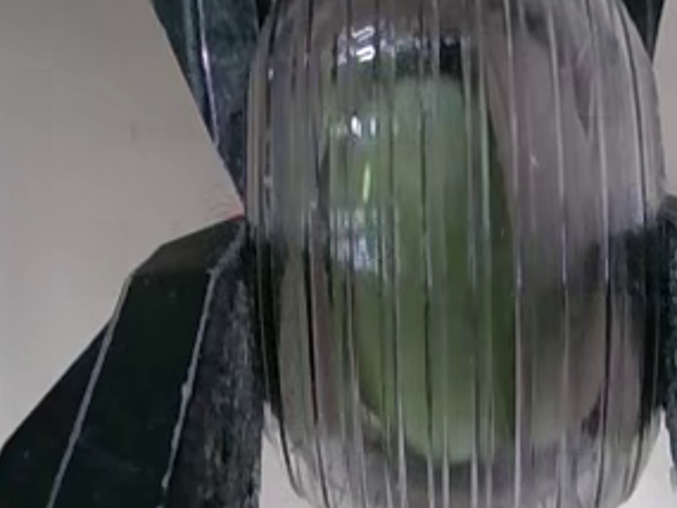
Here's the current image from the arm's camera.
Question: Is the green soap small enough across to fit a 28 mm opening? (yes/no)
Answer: yes

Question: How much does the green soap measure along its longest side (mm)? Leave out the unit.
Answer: 35

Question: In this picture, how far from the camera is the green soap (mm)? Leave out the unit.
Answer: 84

